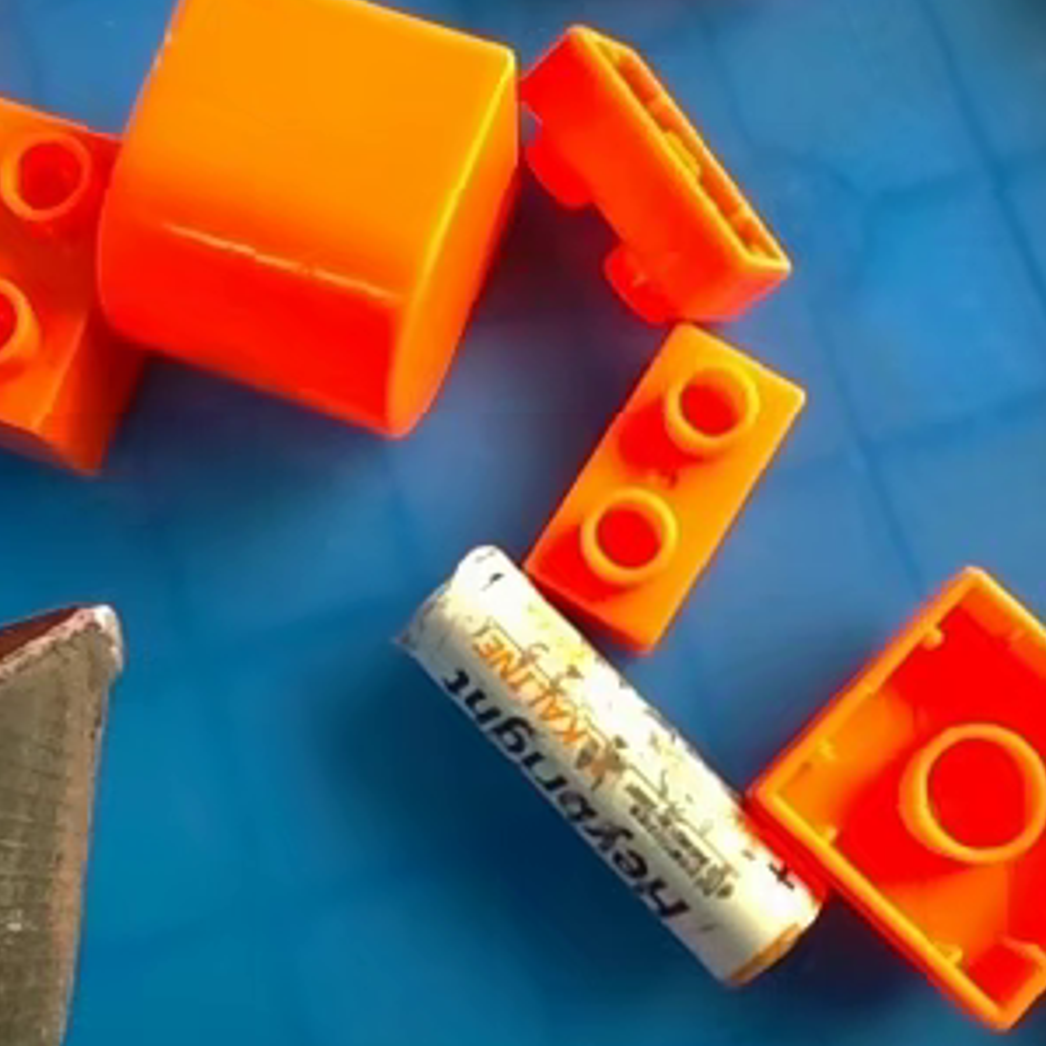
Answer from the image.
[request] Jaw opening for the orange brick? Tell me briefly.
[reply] Roughly 0.6 inches.
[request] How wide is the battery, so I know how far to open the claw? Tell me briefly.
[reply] 0.5 inches wide.
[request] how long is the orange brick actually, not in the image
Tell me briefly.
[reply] 1.2 inches or so.
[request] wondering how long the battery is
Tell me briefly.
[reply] Estimated 1.8 inches.
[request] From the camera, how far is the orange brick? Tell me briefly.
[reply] Estimated at 5.3 inches.
